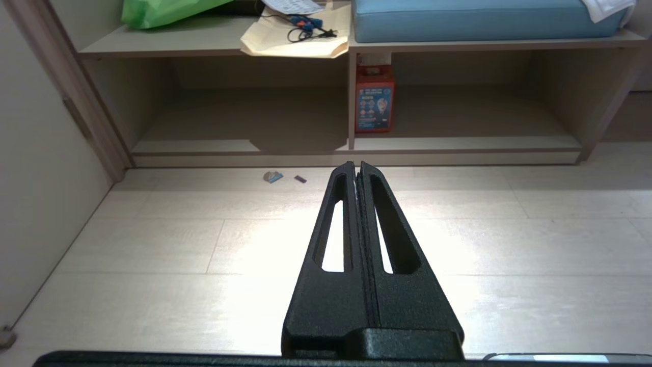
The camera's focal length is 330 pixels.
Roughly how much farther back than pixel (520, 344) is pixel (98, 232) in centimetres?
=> Estimated 26.3 centimetres.
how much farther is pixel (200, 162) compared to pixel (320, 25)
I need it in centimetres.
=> 17.0 centimetres farther.
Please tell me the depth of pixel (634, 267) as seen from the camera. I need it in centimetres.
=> The camera is 85.1 centimetres from pixel (634, 267).
